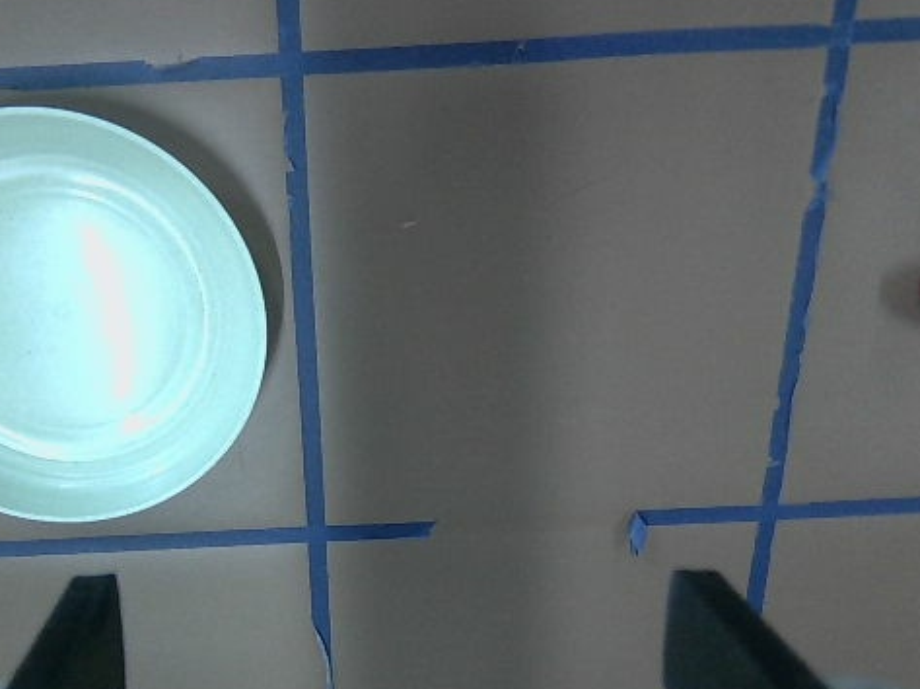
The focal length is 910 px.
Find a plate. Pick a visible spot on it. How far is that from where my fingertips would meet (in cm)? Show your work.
Where the fingertips would meet: pixel (391, 593), depth ≈ 15.9 cm
Plate: pixel (49, 331), depth ≈ 43.3 cm
Forward = object depth − fingertip depth = 43.3 − 15.9 = 27.4 cm
Right of the fingertips ≈ -14.3 cm
Down from the fingertips ≈ -5.8 cm
Straight-line distance = √(forward² + right² + down²) = √(27.4² + (-14.3)² + (-5.8)²) = 31.4 cm
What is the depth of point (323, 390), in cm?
45.0
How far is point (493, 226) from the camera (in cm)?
42.1
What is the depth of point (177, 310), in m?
0.428
